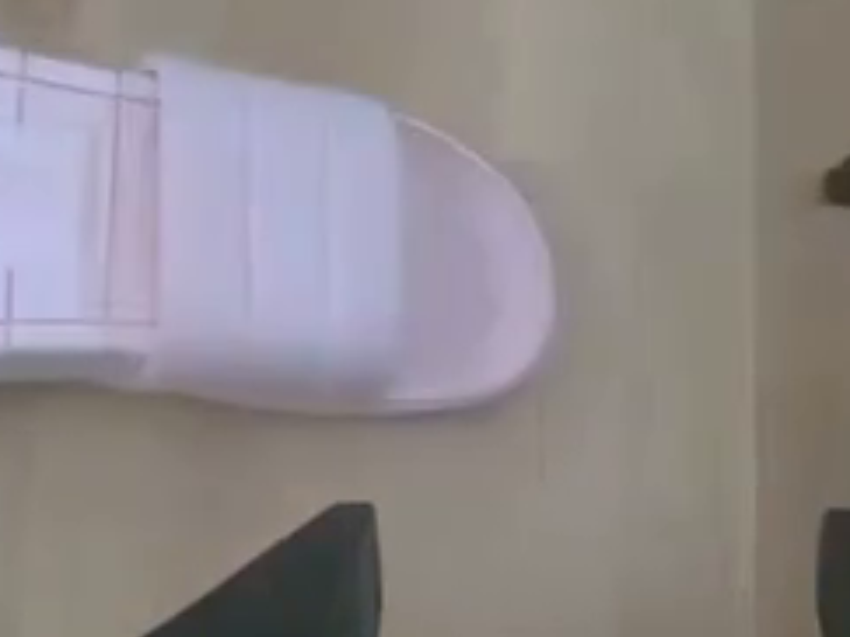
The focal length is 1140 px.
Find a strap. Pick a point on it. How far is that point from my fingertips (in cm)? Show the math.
Where the fingertips would meet: at (619, 592), depth ≈ 10.9 cm
Strap: at (278, 148), depth ≈ 31.3 cm
Forward = object depth − fingertip depth = 31.3 − 10.9 = 20.4 cm
Right of the fingertips ≈ -7.4 cm
Down from the fingertips ≈ -8.7 cm
Distance = √(forward² + right² + down²) = √(20.4² + (-7.4)² + (-8.7)²) = 23.4 cm
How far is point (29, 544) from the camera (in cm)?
34.0
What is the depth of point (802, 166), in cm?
41.1
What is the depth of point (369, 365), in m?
0.324
